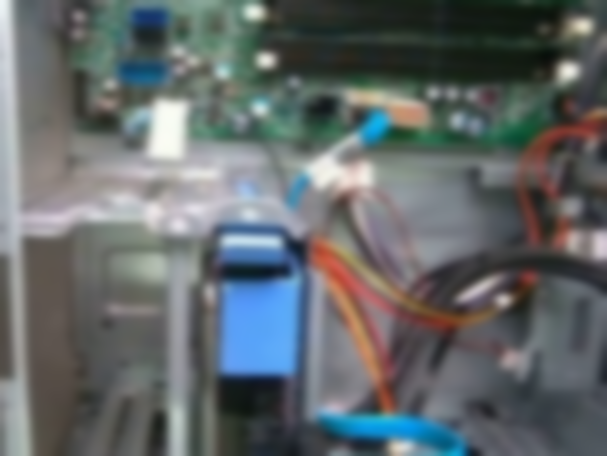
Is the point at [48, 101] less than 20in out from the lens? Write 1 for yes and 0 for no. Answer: 1
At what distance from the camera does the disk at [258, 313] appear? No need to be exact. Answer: I'd say 6in.
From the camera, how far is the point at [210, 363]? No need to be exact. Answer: Its depth is about 6in.
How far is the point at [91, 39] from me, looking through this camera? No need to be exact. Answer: Approximately 10in.
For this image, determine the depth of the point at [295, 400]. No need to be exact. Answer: 7in, roughly.
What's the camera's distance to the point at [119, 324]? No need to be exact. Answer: The point at [119, 324] sits about 12in away.
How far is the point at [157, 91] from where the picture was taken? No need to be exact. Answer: About 11in from the camera.
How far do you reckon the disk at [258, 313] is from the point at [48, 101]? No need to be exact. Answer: approx 6in
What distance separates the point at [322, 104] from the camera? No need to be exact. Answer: The point at [322, 104] sits about 11in away.
